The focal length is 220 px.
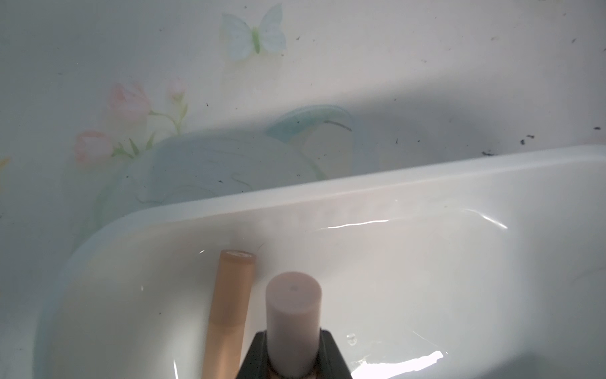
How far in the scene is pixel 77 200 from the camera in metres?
0.14

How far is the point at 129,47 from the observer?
0.15m

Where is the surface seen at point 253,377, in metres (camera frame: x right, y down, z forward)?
(-0.015, 0.052, 0.062)

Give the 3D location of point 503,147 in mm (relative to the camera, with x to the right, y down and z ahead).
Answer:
(127, -24, 152)

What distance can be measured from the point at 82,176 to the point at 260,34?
0.15 m

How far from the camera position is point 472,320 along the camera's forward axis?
137 mm

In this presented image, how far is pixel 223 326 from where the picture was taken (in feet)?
0.38

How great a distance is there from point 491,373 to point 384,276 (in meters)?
0.08

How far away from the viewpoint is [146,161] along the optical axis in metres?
0.14

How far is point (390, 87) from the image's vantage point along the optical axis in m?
0.16

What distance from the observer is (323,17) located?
16.1 cm

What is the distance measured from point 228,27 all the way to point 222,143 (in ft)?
0.25

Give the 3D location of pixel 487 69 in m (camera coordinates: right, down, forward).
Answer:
(0.121, -0.073, 0.160)

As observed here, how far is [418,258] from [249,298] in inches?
4.21

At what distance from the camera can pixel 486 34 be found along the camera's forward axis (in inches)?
6.43

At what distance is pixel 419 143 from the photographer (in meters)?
0.15

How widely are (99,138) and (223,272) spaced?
121mm

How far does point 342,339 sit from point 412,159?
114 mm
